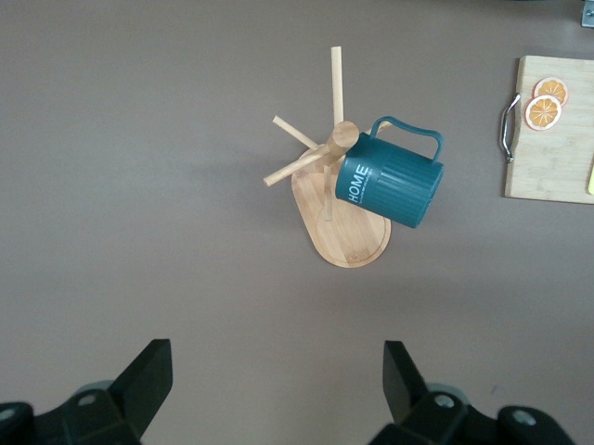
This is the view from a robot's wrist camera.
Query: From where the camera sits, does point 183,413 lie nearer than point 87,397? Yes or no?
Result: no
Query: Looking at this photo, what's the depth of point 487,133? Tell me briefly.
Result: 62.1 cm, roughly.
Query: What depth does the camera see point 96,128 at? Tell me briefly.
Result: Maybe 60.4 cm.
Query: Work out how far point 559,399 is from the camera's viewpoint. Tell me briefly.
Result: Somewhere near 65.6 cm.
